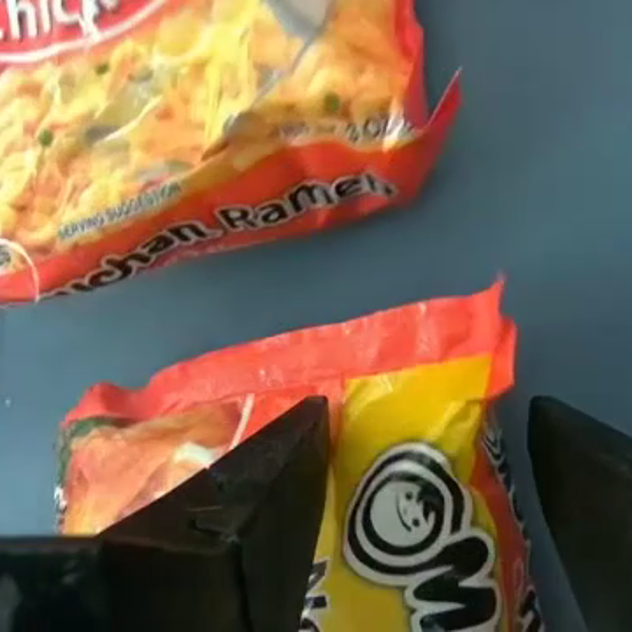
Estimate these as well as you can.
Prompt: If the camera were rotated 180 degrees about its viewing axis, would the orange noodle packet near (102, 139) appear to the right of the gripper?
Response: Yes.

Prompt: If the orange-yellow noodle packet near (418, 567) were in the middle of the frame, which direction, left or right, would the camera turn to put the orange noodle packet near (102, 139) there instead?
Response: Left.

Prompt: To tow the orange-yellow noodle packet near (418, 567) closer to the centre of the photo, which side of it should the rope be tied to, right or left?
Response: Left.

